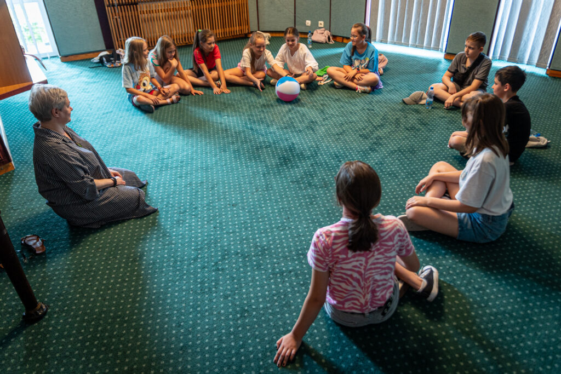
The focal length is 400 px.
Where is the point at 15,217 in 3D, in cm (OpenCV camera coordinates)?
(-168, 19, 252)

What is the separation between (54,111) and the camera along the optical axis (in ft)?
6.88

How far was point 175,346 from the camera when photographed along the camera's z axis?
168cm

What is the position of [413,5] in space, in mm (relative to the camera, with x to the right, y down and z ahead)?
(1832, -2490, 5461)

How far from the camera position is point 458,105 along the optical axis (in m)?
3.82

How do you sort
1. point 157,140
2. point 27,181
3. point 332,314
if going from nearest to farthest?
point 332,314, point 27,181, point 157,140

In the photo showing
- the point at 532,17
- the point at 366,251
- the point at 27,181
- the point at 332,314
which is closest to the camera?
the point at 366,251

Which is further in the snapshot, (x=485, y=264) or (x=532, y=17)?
(x=532, y=17)

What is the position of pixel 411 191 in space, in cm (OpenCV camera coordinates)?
(87, 3, 264)

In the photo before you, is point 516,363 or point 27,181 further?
point 27,181

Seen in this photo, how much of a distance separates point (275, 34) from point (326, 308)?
5.80 m

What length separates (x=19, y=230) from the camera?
2400 mm

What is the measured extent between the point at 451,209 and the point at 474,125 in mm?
427

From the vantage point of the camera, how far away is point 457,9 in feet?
16.5

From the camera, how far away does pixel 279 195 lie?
267 cm

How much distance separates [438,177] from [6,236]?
2131 millimetres

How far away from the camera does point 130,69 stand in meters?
3.91

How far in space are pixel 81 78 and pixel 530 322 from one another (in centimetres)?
527

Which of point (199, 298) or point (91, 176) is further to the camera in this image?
point (91, 176)

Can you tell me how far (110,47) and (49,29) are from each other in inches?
33.0

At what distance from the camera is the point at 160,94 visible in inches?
164

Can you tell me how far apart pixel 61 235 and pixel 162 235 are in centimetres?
61

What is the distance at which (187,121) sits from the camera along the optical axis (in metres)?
3.82
